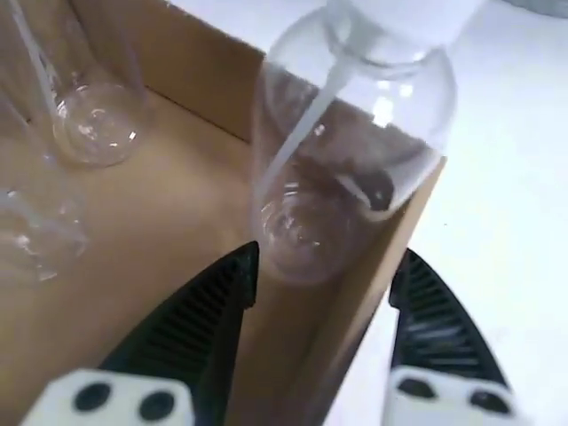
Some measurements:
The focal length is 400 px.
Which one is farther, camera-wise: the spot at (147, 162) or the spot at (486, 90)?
The spot at (486, 90)
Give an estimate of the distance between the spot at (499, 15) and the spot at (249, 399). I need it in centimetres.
25.2 centimeters
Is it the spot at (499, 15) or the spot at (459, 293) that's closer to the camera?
The spot at (459, 293)
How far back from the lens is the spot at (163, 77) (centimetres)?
17.2 centimeters
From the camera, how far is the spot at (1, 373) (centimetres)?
13.3 centimeters
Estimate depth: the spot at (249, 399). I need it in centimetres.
14.2 centimeters
